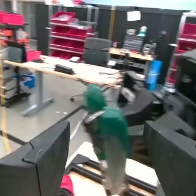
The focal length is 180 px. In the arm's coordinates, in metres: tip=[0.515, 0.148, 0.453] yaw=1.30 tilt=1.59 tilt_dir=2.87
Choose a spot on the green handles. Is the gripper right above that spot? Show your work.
Green handles: pixel (107, 131)
Going straight down, the gripper lands at: (108, 130)
Error right in the image ≈ -0.002 m
Error up in the image ≈ -0.001 m
Image right, in the arm's axes = (cos(yaw), sin(yaw)) = (cos(1.30), sin(1.30)) = (0.267, 0.964)
Image up, in the arm's axes = (-sin(yaw), cos(yaw)) = (-0.964, 0.267)
Move = error right × image right + error up × image up = -0.002 × (0.267, 0.964) + (-0.001) × (-0.964, 0.267) = (0.000, -0.002) m
Target = tip + move = (0.515, 0.148) + (0.000, -0.002) = (0.515, 0.146) m
Distance to move = √(0.000² + (-0.002)²) = 0.002 m
Lined up (within 0.02 m)? 0.002 < 0.02, so yes
